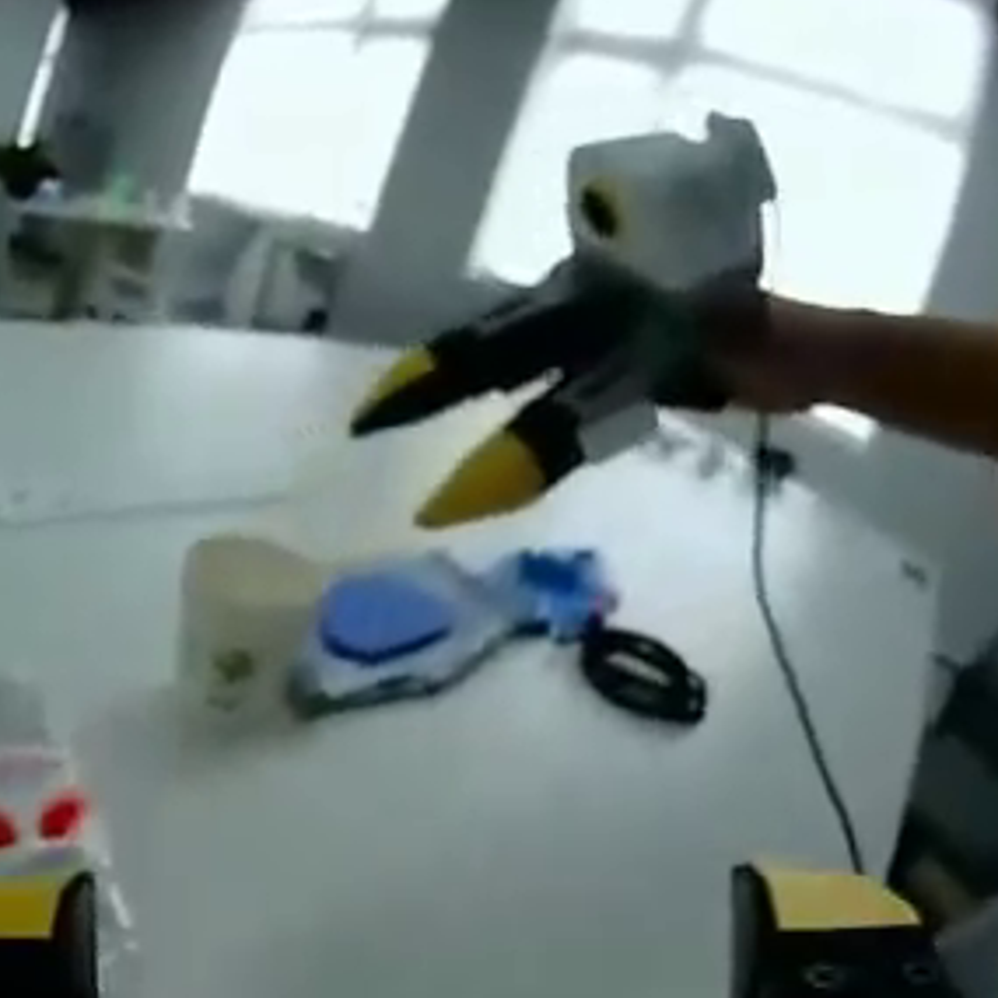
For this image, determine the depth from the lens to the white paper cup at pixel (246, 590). 13.5 in
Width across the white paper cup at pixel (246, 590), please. 2.3 in
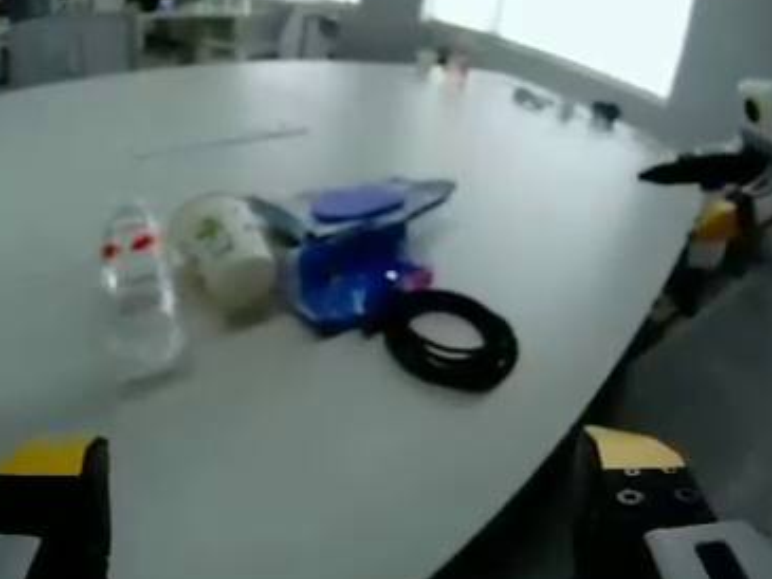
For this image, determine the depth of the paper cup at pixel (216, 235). 12.9 in
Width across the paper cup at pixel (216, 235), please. 2.3 in
